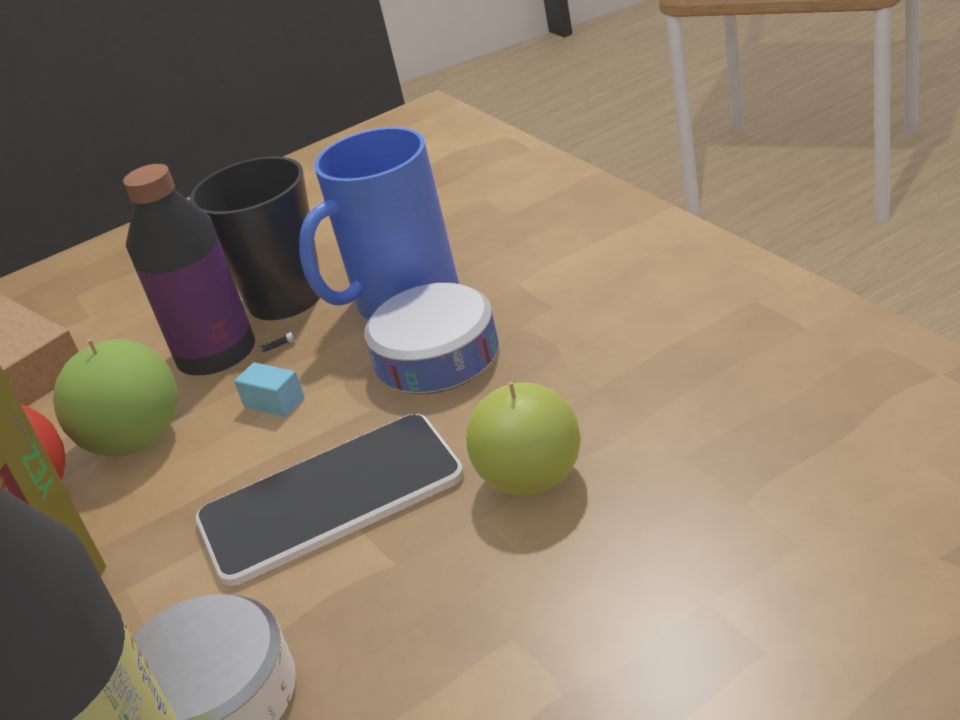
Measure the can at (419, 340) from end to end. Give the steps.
Real size ≈ 8.2 cm
Endpoints: (369, 352), (494, 324)
Size in the image = √((494 - 369)² + (352 - 324)²) = 128 px
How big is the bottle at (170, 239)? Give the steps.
Real size ≈ 14.9 cm
Endpoints: (141, 167), (225, 369)
Size in the image = √((225 - 141)² + (369 - 167)²) = 219 px
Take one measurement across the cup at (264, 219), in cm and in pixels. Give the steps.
Real size ≈ 11.8 cm
Endpoints: (236, 164), (310, 306)
Size in the image = √((310 - 236)² + (306 - 164)²) = 160 px
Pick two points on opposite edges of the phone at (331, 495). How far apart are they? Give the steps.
Real size ≈ 14.9 cm
Endpoints: (208, 550), (446, 445)
Size in the image = √((446 - 208)² + (550 - 445)²) = 260 px
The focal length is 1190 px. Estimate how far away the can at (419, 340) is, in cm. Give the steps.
Depth = focal length · real size / size in the image = 1190 · 8.2 / 128 = 76.2 cm
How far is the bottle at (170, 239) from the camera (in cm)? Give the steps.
Depth = focal length · real size / size in the image = 1190 · 14.9 / 219 = 81.0 cm
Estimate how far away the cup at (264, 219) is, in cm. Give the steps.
Depth = focal length · real size / size in the image = 1190 · 11.8 / 160 = 87.8 cm
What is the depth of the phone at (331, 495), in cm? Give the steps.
Depth = focal length · real size / size in the image = 1190 · 14.9 / 260 = 68.2 cm
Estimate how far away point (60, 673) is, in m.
0.39
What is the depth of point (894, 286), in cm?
215.0
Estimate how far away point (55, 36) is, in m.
1.08
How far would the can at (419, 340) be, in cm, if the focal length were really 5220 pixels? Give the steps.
Depth = focal length · real size / size in the image = 5220 · 8.2 / 128 = 334.4 cm
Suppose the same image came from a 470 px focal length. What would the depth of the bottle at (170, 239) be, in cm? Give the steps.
Depth = focal length · real size / size in the image = 470 · 14.9 / 219 = 32.0 cm
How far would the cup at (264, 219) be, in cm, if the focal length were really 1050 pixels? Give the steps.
Depth = focal length · real size / size in the image = 1050 · 11.8 / 160 = 77.4 cm
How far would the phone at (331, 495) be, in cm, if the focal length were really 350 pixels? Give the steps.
Depth = focal length · real size / size in the image = 350 · 14.9 / 260 = 20.1 cm
